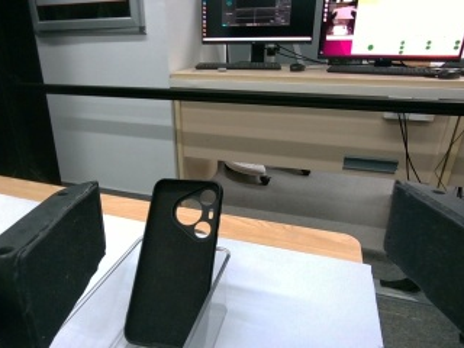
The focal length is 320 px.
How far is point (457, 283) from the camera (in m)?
0.070
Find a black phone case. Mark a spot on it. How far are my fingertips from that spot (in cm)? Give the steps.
Where the fingertips would meet: at (241, 198), depth ~ 11.2 cm
Black phone case: at (171, 286), depth ~ 30.7 cm
Ahead = object depth - fingertip depth = 30.7 - 11.2 = 19.5 cm
Right of the fingertips ~ -5.2 cm
Down from the fingertips ~ 10.1 cm
Total distance = sqrt(ahead**2 + right**2 + down**2) = sqrt(19.5**2 + (-5.2)**2 + 10.1**2) = 22.6 cm
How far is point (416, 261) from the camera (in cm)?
8.2
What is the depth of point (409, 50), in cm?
140.7
